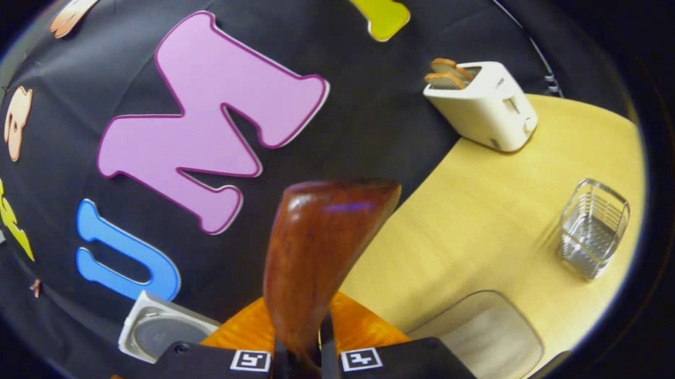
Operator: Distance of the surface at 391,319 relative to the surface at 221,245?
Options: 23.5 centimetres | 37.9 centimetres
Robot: 37.9 centimetres
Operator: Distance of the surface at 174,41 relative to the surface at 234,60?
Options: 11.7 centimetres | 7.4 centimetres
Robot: 11.7 centimetres
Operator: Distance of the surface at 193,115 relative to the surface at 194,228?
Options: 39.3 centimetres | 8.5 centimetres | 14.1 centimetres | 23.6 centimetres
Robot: 23.6 centimetres
